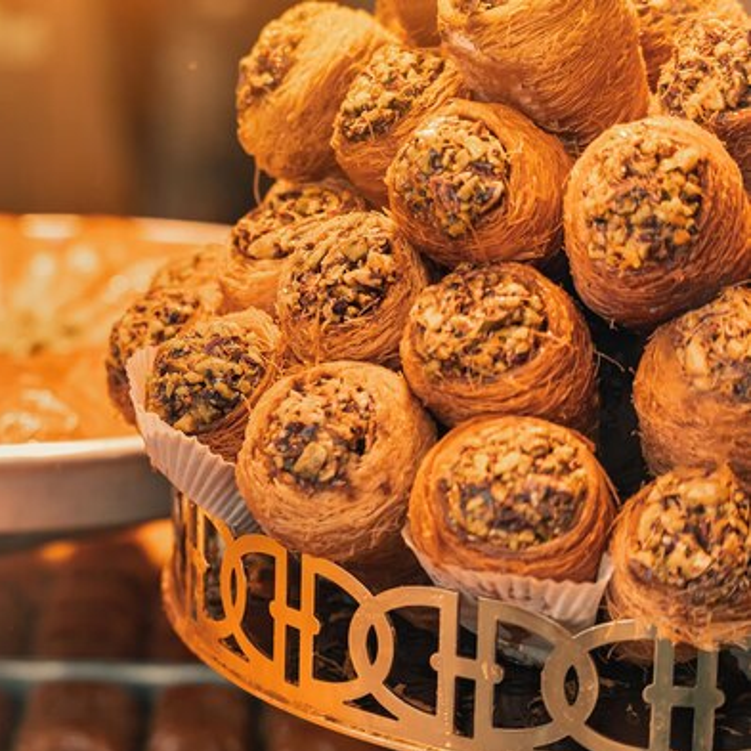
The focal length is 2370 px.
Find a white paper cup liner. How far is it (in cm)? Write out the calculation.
Pixel: (522, 595)
Opposite edges: (423, 568), (597, 614)
Size in the image = √((597 - 423)² + (614 - 568)²) = 180 px
Real size ≈ 4.6 cm
Distance from the camera = focal length × real size / size in the image = 2370 × 4.6 / 180 = 60.6 cm
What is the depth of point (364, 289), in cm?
62.7
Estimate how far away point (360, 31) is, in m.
0.694
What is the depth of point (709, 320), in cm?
59.7
